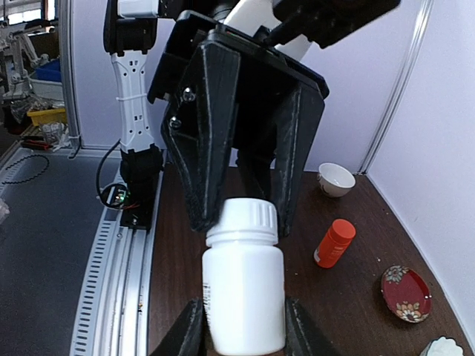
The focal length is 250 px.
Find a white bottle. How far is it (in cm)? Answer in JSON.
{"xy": [243, 263], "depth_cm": 8.2}
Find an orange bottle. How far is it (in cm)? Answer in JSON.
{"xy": [340, 235], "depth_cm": 44.6}
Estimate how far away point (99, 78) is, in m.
0.578
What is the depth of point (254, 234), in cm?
8.8
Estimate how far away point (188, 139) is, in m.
0.133
